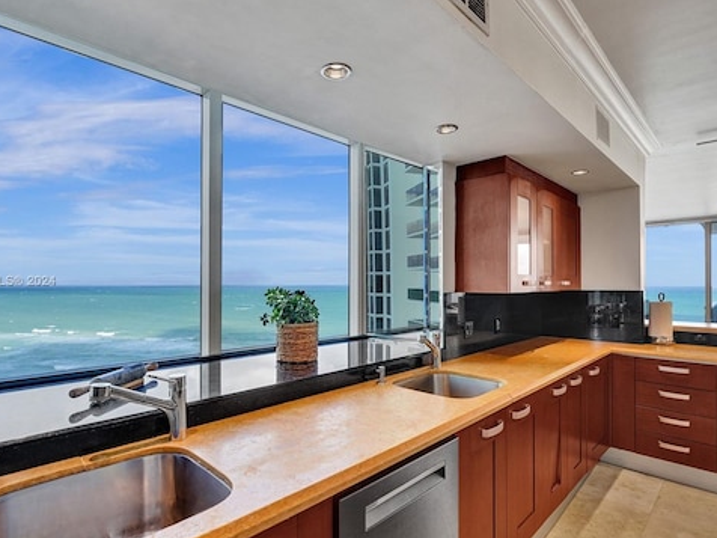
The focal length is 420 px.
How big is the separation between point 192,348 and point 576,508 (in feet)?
7.85

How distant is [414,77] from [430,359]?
139 cm

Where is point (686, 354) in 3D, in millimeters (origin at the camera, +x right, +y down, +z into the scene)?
(2145, 568, 2813)

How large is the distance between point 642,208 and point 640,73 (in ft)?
4.49

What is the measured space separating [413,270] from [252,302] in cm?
131

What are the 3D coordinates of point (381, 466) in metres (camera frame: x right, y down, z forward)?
(0.06, 0.56, 1.17)

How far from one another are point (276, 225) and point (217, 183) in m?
0.51

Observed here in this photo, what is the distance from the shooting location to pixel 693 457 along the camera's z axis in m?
2.75

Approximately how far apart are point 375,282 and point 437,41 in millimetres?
1724

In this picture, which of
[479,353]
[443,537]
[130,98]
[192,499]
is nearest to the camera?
[192,499]

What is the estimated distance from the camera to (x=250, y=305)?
86.7 inches

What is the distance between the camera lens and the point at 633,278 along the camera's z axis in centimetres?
339

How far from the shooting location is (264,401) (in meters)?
1.55

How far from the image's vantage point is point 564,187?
339 centimetres

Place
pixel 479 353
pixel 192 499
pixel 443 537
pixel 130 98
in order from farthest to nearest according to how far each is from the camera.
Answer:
pixel 479 353 → pixel 130 98 → pixel 443 537 → pixel 192 499

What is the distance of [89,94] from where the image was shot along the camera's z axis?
1834 mm

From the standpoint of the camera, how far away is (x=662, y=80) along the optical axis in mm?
2481

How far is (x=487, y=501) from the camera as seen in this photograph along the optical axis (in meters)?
1.64

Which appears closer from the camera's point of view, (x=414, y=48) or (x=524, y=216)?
(x=414, y=48)

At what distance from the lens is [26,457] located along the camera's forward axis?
39.6 inches

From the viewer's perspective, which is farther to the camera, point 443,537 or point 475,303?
point 475,303

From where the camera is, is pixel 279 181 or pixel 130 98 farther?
pixel 279 181

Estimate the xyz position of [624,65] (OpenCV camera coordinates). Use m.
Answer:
(1.41, -1.08, 2.32)
